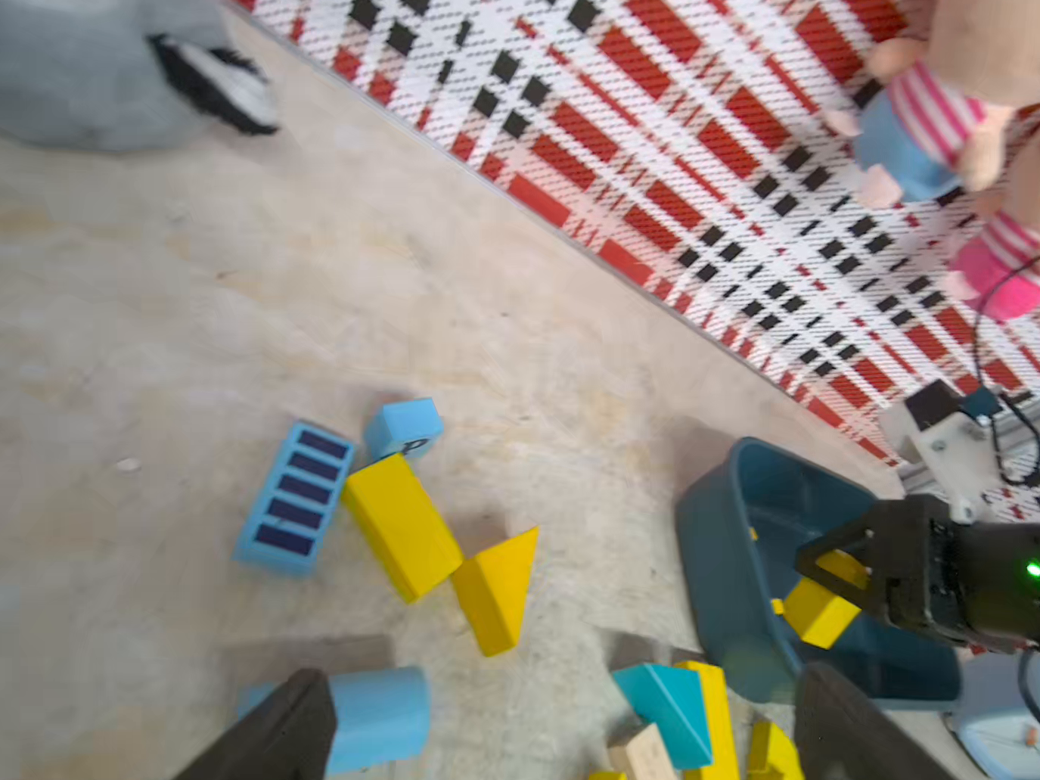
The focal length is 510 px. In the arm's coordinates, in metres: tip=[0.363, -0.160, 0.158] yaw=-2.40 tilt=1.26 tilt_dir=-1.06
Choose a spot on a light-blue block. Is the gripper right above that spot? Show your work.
Light-blue block: at (377, 717)
Going straight down, the gripper lands at: (341, 773)
Error right in the image ≈ 0.006 m
Error up in the image ≈ 0.015 m
Image right, in the arm's axes = (cos(yaw), sin(yaw)) = (cos(-2.40), sin(-2.40)) = (-0.737, -0.675)
Image up, in the arm's axes = (-sin(yaw), cos(yaw)) = (0.675, -0.737)
Move = error right × image right + error up × image up = 0.006 × (-0.737, -0.675) + 0.015 × (0.675, -0.737) = (0.006, -0.015) m
New position = tip + move = (0.363, -0.160) + (0.006, -0.015) = (0.369, -0.175) m
Distance to move = √(0.006² + (-0.015)²) = 0.016 m
Lined up (within 0.02 m)? 0.016 < 0.02, so yes
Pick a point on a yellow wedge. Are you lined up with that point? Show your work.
Yellow wedge: at (498, 592)
Going straight down, the gripper lands at: (341, 773)
Error right in the image ≈ 0.050 m
Error up in the image ≈ 0.067 m
Image right, in the arm's axes = (cos(yaw), sin(yaw)) = (cos(-2.40), sin(-2.40)) = (-0.737, -0.675)
Image up, in the arm's axes = (-sin(yaw), cos(yaw)) = (0.675, -0.737)
Move = error right × image right + error up × image up = 0.050 × (-0.737, -0.675) + 0.067 × (0.675, -0.737) = (0.008, -0.083) m
New position = tip + move = (0.363, -0.160) + (0.008, -0.083) = (0.371, -0.243) m
Distance to move = √(0.008² + (-0.083)²) = 0.083 m
Lined up (within 0.02 m)? 0.083 ≥ 0.02, so no
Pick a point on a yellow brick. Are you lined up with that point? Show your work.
Yellow brick: at (399, 536)
Going straight down, the gripper lands at: (341, 773)
Error right in the image ≈ 0.004 m
Error up in the image ≈ 0.084 m
Image right, in the arm's axes = (cos(yaw), sin(yaw)) = (cos(-2.40), sin(-2.40)) = (-0.737, -0.675)
Image up, in the arm's axes = (-sin(yaw), cos(yaw)) = (0.675, -0.737)
Move = error right × image right + error up × image up = 0.004 × (-0.737, -0.675) + 0.084 × (0.675, -0.737) = (0.054, -0.065) m
New position = tip + move = (0.363, -0.160) + (0.054, -0.065) = (0.417, -0.225) m
Distance to move = √(0.054² + (-0.065)²) = 0.085 m
Lined up (within 0.02 m)? 0.085 ≥ 0.02, so no
